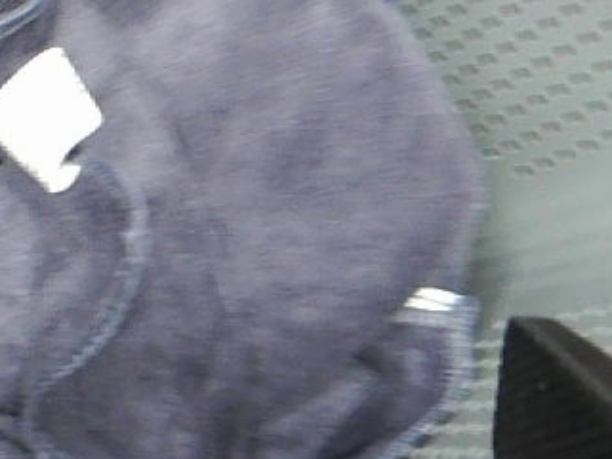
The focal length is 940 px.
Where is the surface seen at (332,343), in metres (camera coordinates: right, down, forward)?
(0.008, 0.034, 0.288)

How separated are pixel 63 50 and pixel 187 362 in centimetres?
9.3

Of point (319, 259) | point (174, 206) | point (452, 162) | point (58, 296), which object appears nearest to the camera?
point (58, 296)

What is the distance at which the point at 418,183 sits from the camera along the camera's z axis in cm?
31.2

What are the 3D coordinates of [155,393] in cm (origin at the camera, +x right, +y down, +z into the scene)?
(-3.9, 4.2, 24.6)

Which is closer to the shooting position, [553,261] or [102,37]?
[102,37]

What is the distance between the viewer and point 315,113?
299 mm

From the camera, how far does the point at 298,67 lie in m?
0.30

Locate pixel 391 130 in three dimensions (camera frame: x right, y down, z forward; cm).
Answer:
(2.8, -3.3, 31.3)

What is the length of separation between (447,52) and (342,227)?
0.10 metres

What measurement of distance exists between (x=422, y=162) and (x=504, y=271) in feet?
0.20

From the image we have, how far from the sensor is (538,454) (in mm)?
114

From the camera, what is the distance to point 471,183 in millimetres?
322

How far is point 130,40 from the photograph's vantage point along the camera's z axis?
280mm

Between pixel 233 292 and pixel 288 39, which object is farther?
pixel 288 39

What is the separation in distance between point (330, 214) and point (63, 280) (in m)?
0.10

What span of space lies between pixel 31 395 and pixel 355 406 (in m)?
0.10

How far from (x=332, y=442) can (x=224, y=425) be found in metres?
0.04

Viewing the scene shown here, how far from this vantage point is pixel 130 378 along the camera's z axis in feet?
0.80

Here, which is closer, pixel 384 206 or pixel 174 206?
pixel 174 206

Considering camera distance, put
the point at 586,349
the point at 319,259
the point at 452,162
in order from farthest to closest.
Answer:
1. the point at 452,162
2. the point at 319,259
3. the point at 586,349

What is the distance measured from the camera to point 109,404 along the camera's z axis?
0.24 m

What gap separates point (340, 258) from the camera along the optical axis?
0.29 m
